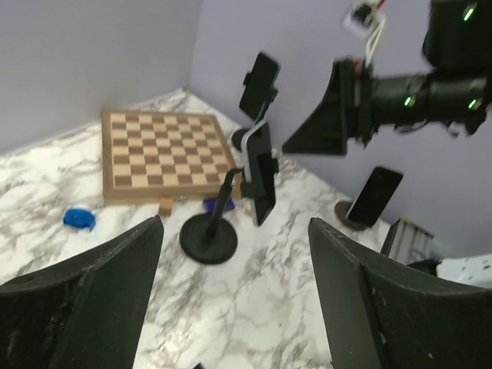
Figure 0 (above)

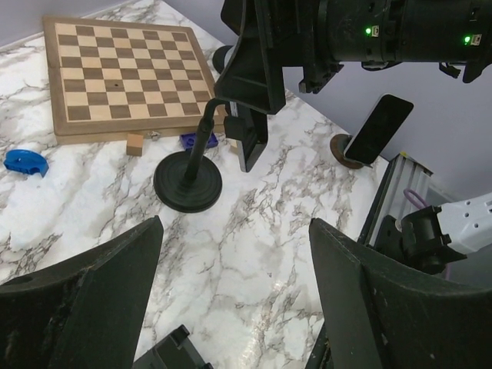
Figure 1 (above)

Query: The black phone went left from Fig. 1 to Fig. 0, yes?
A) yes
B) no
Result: A
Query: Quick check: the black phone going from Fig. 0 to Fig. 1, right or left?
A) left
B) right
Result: B
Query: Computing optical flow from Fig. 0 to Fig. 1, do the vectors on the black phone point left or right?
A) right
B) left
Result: A
